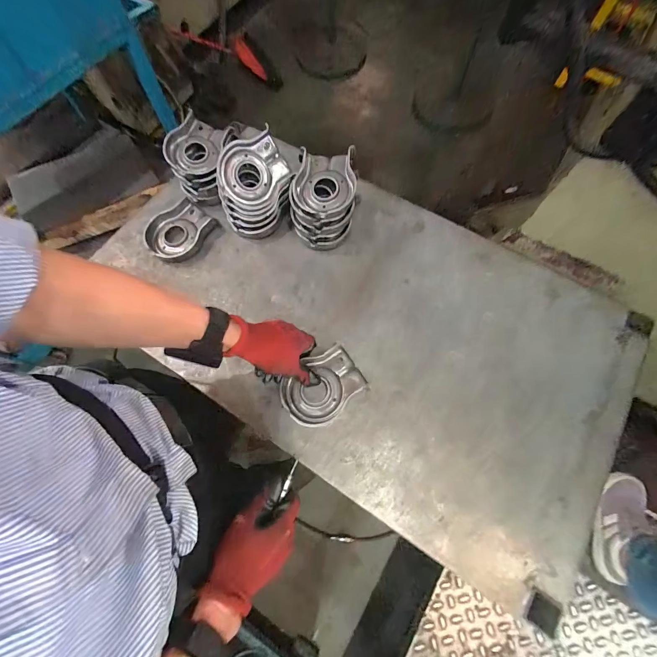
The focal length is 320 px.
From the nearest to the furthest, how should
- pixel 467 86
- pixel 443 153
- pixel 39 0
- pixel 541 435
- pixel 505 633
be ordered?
pixel 541 435 < pixel 505 633 < pixel 39 0 < pixel 467 86 < pixel 443 153

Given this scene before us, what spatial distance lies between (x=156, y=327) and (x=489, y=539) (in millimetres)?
495

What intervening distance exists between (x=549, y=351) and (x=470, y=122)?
1.226m

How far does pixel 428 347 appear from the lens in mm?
537

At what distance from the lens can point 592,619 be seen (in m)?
0.757

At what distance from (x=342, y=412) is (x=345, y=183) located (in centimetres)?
37.3

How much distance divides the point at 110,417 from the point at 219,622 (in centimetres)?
22.7

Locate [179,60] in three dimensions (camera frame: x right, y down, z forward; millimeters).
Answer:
(-727, -1310, 1569)

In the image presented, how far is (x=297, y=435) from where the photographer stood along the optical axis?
473 mm

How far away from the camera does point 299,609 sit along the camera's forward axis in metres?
1.061

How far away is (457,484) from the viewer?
0.461 meters

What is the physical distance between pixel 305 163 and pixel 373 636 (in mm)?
1365

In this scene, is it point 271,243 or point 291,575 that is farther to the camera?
point 291,575

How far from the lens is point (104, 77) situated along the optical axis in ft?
4.580

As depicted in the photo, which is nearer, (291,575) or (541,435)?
(541,435)

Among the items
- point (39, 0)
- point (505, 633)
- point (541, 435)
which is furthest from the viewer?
point (39, 0)

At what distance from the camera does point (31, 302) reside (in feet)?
0.830

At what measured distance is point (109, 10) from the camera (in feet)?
2.874

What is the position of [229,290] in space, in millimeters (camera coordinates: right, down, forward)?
(-174, -67, 565)

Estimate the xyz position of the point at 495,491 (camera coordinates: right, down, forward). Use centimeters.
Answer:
(23.8, 23.2, 45.8)

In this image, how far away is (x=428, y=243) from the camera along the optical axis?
0.595 m

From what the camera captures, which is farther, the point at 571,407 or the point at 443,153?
the point at 443,153

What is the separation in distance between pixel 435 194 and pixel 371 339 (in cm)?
135.3
